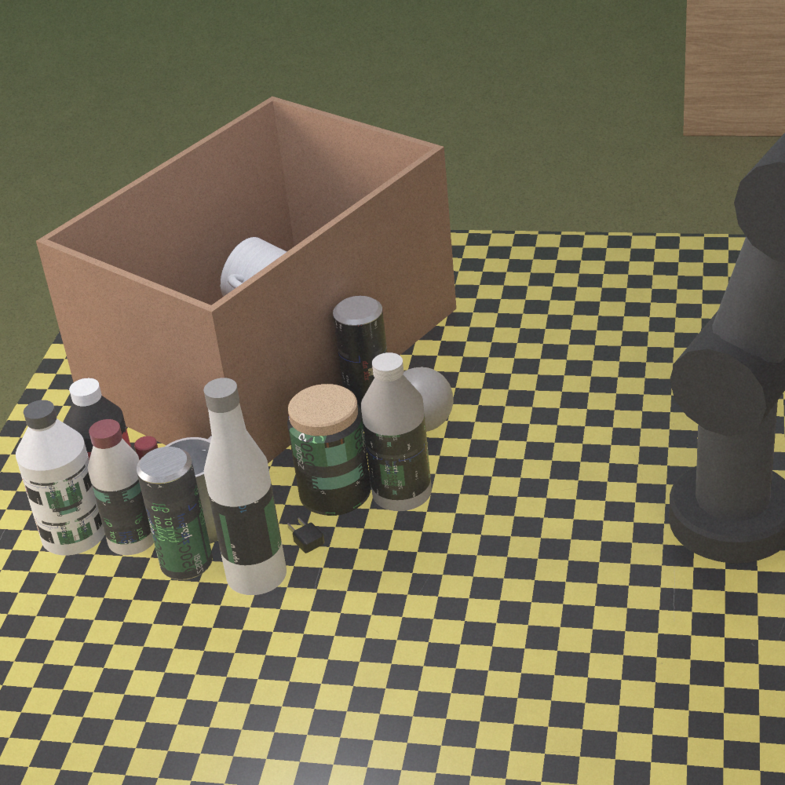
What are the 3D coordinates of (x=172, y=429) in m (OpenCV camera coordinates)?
(-0.239, 0.040, 1.691)

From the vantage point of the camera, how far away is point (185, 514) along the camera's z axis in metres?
1.49

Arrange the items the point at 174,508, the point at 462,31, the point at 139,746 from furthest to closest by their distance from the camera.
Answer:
the point at 462,31
the point at 174,508
the point at 139,746

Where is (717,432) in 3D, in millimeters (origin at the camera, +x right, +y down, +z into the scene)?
(295, 36, 1414)

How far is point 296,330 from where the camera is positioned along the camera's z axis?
164.0cm

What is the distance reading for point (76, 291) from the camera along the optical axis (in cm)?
166.4

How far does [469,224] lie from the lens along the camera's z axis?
3255mm

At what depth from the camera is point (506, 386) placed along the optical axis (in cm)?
174.8

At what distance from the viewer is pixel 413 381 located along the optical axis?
5.436 feet

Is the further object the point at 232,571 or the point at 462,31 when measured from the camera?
the point at 462,31

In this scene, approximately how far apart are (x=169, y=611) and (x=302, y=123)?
651 mm

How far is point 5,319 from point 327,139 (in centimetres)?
146.0

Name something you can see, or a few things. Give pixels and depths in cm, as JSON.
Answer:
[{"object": "bottle", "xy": [118, 490], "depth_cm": 152.8}]

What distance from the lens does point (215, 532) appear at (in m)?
1.58

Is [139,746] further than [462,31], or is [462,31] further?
[462,31]

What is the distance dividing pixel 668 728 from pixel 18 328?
6.725 ft

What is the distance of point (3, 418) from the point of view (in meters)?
2.86

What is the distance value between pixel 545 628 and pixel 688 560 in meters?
0.16
